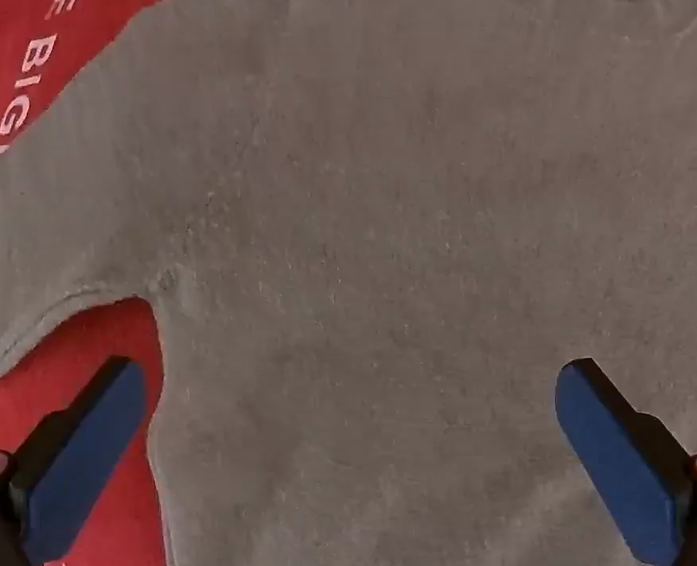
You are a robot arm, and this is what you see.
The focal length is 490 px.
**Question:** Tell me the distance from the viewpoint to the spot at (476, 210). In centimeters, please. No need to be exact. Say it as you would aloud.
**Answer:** Nineteen centimetres

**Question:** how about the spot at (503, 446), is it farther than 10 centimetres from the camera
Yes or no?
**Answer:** Yes

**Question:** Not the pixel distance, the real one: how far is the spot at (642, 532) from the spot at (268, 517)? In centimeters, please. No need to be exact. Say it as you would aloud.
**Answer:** Fifteen centimetres

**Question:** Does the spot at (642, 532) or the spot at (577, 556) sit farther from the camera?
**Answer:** The spot at (577, 556)

